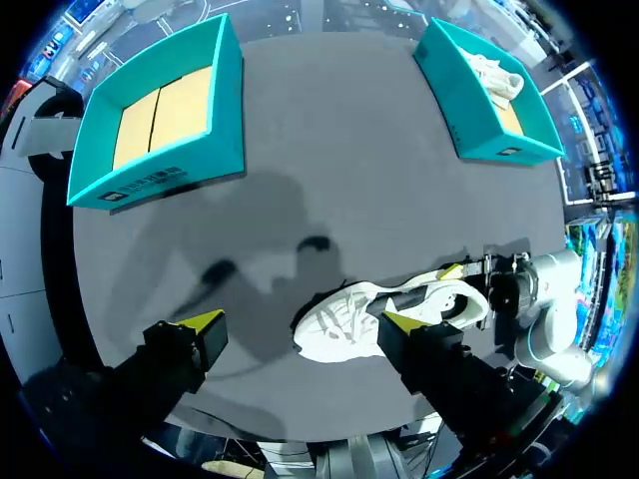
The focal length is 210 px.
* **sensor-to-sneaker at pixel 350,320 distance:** 0.262 meters
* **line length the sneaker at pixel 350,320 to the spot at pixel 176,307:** 0.317 meters
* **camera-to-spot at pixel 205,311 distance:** 0.327 meters
